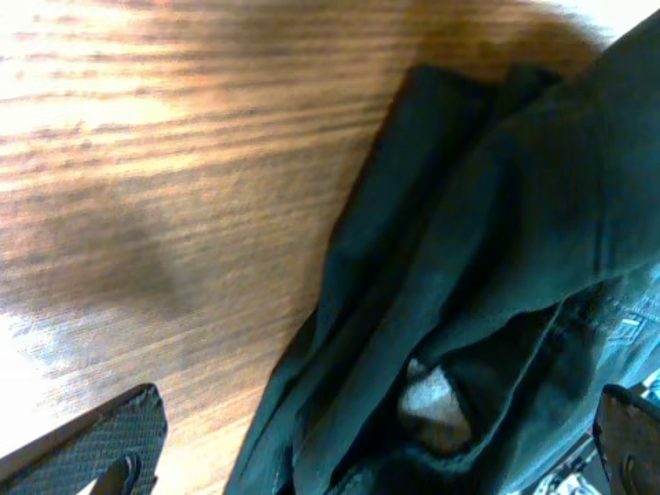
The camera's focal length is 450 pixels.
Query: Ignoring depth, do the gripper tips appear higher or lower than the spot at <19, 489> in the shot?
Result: Higher.
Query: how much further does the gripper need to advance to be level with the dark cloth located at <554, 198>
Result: Approx. 3.1 cm.
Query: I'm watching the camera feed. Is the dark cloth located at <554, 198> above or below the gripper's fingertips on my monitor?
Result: Above.
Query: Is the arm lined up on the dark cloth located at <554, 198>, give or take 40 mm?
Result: nope
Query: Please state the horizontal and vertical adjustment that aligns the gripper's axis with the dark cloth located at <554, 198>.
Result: 4.2 cm to the right, 3.6 cm up.
